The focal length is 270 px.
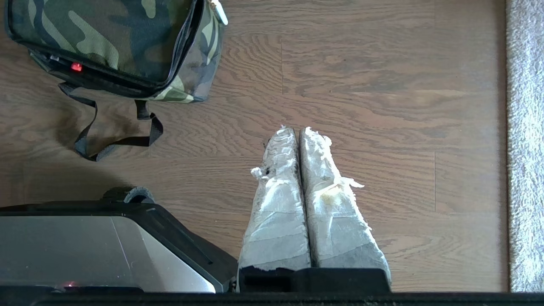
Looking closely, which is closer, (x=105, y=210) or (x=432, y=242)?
(x=105, y=210)

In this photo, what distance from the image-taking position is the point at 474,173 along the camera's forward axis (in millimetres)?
565

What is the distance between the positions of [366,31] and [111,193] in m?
0.601

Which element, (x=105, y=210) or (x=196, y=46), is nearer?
(x=105, y=210)

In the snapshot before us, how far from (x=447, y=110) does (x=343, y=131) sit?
215 millimetres

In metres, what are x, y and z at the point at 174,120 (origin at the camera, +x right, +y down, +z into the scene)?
(-0.218, -0.075, 0.607)

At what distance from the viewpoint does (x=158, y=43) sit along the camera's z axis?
0.436 metres

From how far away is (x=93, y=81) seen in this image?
470 mm

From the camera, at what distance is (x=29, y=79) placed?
0.629m

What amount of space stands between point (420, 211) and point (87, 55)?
0.687 meters

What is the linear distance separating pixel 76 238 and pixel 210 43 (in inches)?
14.83

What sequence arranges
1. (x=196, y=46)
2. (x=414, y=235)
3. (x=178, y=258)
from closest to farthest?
(x=178, y=258) < (x=196, y=46) < (x=414, y=235)

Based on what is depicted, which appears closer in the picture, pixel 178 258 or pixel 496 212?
pixel 178 258

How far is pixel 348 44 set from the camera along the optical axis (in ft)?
1.887

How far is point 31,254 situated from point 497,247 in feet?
2.721

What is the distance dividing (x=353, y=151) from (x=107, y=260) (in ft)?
1.538

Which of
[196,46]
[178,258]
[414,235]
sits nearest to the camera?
[178,258]

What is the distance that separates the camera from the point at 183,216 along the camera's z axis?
61.0 cm

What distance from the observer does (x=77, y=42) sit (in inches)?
17.47

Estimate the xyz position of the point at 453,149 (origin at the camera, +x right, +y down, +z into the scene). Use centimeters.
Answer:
(37.3, -1.1, 56.4)

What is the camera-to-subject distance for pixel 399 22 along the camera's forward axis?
56.6 centimetres

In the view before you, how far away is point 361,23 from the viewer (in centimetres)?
57.2

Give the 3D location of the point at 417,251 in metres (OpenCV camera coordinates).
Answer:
(0.307, 0.206, 0.580)
